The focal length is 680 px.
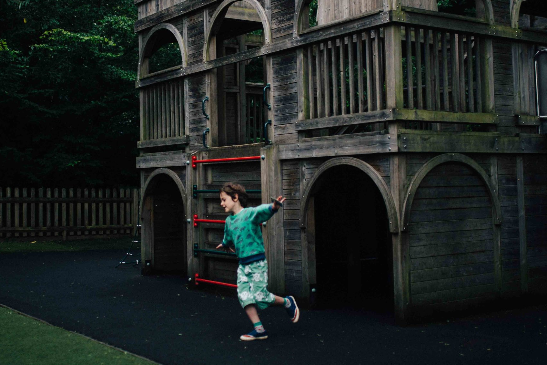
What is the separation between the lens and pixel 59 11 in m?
20.5

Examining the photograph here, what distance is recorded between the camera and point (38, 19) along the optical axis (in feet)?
65.3

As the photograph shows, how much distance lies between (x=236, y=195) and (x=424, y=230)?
2309mm

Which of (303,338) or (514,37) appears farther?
(514,37)

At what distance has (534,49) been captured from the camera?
960cm

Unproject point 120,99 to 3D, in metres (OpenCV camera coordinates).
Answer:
(-4.73, -2.57, 20.61)

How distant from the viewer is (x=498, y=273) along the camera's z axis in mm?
8935

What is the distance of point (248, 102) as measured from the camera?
1411 centimetres

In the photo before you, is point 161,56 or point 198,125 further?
point 161,56

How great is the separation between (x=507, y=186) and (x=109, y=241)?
1242 cm

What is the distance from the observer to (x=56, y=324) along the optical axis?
7752 millimetres

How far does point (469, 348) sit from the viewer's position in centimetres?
684

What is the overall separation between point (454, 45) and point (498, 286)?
313cm

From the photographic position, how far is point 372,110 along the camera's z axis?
839 centimetres

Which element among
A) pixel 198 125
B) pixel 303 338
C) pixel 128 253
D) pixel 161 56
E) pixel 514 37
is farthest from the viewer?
pixel 161 56

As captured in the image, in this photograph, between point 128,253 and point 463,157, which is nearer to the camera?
point 463,157

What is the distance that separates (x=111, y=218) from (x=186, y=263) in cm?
714

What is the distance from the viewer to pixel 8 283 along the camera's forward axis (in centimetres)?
1077

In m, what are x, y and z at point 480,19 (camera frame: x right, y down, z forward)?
(2.68, -2.12, 8.86)

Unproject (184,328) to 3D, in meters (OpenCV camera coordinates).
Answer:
(-1.01, 1.66, 7.74)

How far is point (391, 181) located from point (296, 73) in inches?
89.4

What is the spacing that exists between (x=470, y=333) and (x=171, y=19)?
24.3ft

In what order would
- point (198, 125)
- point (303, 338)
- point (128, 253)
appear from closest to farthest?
point (303, 338)
point (198, 125)
point (128, 253)
